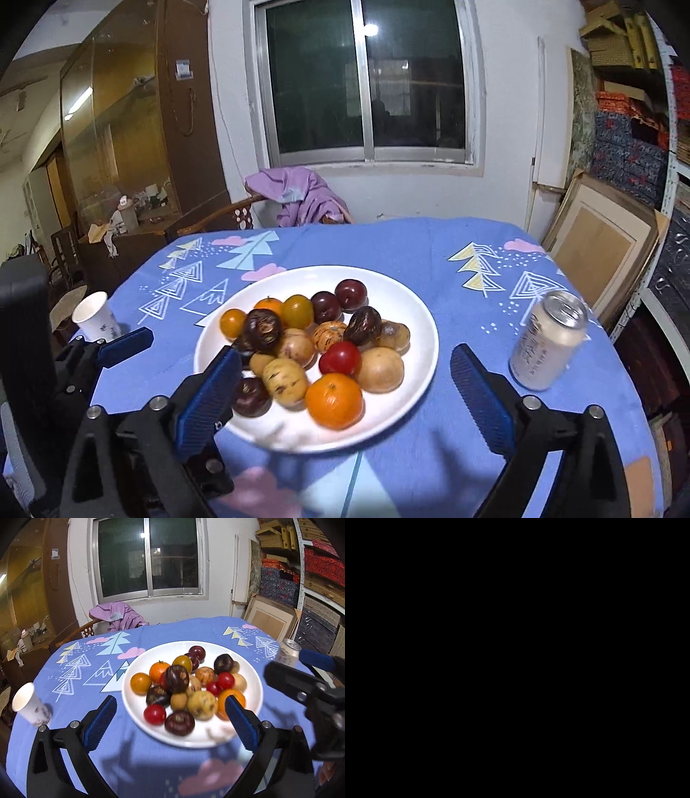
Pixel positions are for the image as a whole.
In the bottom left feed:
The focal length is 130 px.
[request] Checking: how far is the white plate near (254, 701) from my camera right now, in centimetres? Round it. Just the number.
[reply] 18
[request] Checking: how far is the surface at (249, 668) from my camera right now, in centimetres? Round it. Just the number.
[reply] 24
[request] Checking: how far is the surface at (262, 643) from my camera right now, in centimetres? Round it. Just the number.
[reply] 38
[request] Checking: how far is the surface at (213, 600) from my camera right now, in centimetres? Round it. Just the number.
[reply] 126
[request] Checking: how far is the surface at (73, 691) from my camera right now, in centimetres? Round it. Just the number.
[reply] 25
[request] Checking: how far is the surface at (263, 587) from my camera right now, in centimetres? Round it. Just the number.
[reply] 108
